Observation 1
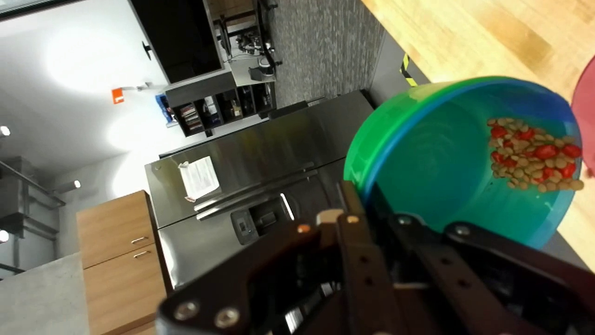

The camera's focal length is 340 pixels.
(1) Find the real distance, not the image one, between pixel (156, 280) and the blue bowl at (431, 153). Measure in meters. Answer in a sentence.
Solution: Between pixel (156, 280) and the blue bowl at (431, 153), the distance is 2.20 m.
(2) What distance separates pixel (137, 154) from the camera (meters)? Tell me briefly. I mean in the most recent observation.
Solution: The distance between the lens and pixel (137, 154) is 5.19 m.
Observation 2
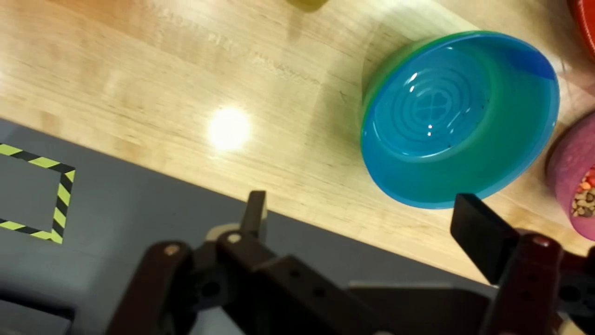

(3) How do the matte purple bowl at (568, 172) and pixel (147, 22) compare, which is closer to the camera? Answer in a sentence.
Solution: Between the matte purple bowl at (568, 172) and pixel (147, 22), the one more in the foreground is pixel (147, 22).
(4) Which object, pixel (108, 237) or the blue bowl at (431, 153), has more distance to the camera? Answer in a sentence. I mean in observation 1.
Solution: Comparing the blue bowl at (431, 153) and pixel (108, 237), the more distant object is pixel (108, 237).
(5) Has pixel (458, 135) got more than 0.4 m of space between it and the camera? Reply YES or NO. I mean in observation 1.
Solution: NO
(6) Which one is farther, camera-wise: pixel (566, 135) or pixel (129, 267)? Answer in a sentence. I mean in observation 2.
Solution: Of pixel (566, 135) and pixel (129, 267), the one with the larger depth is pixel (129, 267).
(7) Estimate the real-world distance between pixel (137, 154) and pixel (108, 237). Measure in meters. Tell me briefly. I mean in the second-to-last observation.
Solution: From pixel (137, 154) to pixel (108, 237) it is 3.31 m.
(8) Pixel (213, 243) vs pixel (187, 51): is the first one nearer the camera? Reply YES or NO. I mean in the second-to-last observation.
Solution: YES
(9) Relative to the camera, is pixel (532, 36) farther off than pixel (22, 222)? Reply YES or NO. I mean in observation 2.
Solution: NO
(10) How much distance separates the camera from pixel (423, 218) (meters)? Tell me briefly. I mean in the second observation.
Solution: The picture puts pixel (423, 218) at a depth of 0.32 m.
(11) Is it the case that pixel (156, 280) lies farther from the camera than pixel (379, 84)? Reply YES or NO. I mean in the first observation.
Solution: NO
